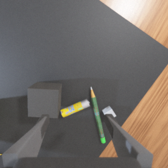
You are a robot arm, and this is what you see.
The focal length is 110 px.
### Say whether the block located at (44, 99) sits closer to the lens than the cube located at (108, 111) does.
yes

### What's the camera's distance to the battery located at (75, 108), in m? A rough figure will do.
approximately 0.25 metres

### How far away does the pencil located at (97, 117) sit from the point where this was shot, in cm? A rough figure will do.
approximately 26 centimetres

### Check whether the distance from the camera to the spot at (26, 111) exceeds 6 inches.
yes

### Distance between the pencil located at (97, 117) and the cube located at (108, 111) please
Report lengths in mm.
approximately 30 millimetres

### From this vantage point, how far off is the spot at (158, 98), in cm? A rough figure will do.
approximately 28 centimetres

